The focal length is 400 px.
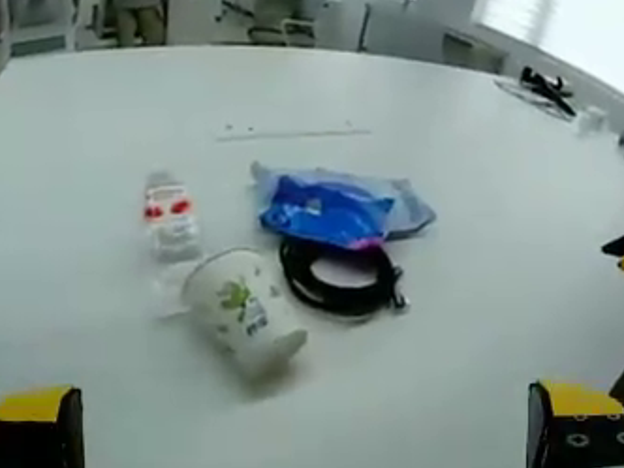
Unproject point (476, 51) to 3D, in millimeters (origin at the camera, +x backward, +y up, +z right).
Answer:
(-2228, 1170, 1077)

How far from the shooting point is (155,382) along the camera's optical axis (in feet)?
0.876

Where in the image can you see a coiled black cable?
(341, 280)

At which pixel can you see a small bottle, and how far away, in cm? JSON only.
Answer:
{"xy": [170, 220], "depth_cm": 33.4}

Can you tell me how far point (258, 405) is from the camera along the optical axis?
272 mm

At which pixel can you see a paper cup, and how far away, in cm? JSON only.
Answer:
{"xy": [243, 316], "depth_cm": 27.0}

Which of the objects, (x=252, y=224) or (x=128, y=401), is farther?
(x=252, y=224)

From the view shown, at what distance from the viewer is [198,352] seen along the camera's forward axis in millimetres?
297

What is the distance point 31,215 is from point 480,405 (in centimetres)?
49.6

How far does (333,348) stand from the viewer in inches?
12.82

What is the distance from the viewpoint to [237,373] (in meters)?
0.290

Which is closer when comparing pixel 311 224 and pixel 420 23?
pixel 311 224

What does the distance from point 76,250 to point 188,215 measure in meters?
0.131

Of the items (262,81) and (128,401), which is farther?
(262,81)

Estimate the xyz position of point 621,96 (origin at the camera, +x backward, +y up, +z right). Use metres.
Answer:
(-1.761, 0.801, 1.887)

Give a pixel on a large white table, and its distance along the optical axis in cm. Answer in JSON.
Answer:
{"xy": [442, 388], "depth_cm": 30.9}

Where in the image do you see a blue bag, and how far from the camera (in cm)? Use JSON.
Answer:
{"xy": [341, 211], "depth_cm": 42.8}

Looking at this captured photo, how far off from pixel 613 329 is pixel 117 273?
58.3 centimetres

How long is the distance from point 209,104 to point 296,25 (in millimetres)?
2722

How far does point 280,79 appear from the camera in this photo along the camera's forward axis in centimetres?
86.9

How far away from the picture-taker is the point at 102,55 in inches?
34.14

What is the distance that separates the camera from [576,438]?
2.47 inches
